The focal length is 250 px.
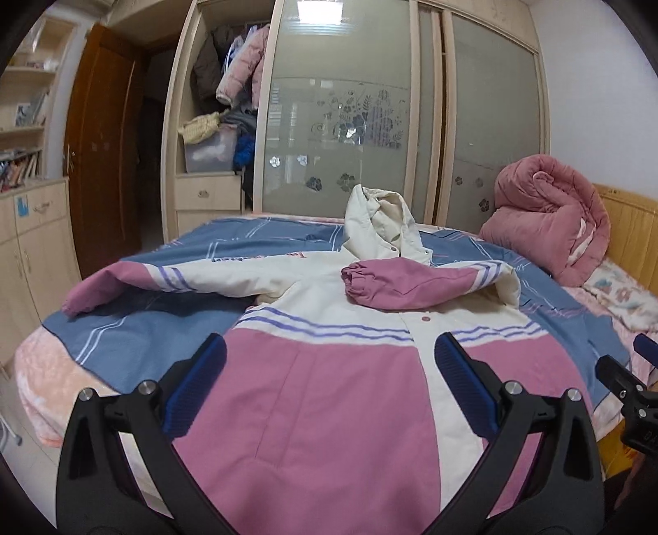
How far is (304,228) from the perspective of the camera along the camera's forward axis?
0.889 meters

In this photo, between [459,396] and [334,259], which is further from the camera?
[334,259]

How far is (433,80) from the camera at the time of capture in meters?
1.043

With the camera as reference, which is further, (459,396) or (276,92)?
(276,92)

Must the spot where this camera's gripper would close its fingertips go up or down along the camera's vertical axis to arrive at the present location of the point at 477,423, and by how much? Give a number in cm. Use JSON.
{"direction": "down", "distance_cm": 2.1}

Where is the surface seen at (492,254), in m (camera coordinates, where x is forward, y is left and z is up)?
(0.850, -0.643, 0.027)

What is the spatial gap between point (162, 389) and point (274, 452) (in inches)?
6.29

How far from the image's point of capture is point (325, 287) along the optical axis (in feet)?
1.465

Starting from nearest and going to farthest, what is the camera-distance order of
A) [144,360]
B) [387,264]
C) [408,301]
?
[144,360] < [408,301] < [387,264]

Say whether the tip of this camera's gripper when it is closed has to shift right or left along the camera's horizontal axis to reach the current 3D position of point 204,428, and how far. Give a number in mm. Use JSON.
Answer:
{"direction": "left", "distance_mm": 114}

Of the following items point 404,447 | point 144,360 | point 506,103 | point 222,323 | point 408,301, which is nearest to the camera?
point 404,447

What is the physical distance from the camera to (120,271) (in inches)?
11.12

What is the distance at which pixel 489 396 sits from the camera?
0.063m

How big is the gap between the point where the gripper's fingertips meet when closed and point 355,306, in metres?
0.282

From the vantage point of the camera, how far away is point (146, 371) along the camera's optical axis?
223 millimetres

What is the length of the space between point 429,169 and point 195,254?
3.937 feet

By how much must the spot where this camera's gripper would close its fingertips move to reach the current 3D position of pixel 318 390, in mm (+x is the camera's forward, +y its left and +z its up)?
(97, 11, -93)

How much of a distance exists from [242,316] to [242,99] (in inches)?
56.87

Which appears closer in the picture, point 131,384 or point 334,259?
point 131,384

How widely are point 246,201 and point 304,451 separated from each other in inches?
52.33

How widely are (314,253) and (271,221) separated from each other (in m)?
0.504

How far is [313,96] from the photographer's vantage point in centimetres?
107.5

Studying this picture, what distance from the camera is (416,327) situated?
0.360 meters

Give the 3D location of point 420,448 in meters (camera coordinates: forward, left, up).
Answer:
(0.186, -0.089, -0.183)

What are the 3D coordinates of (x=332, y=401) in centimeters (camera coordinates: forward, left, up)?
(21.9, -0.3, -13.5)

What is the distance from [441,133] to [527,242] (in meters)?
0.752

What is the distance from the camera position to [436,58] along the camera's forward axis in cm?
98.8
